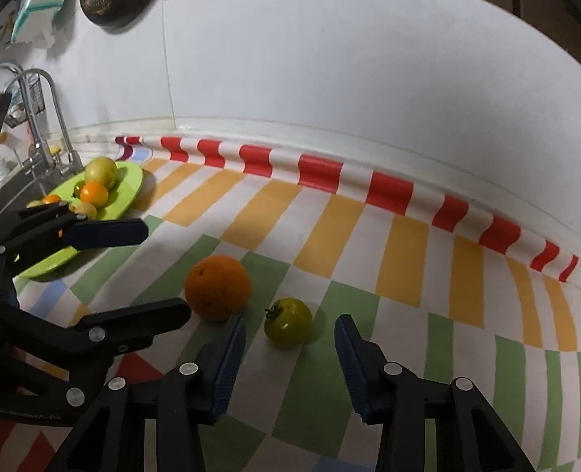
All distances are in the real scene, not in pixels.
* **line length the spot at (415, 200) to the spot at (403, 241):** 4.6 cm
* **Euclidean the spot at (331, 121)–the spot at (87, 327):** 25.9 cm
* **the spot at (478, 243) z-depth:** 21.6 cm
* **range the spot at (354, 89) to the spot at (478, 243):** 20.5 cm
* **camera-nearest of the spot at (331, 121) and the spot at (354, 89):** the spot at (354, 89)
